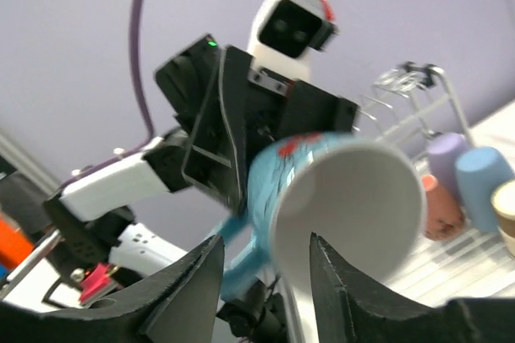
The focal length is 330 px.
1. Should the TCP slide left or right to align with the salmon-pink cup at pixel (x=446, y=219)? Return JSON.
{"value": "right"}
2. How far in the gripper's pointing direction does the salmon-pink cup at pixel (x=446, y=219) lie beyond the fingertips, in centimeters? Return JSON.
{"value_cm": 21.5}
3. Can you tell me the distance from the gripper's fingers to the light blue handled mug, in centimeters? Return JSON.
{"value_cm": 7.4}
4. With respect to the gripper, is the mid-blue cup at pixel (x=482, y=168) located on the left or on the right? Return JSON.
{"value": "right"}
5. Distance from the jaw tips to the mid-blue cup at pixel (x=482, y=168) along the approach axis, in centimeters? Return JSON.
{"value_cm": 22.5}
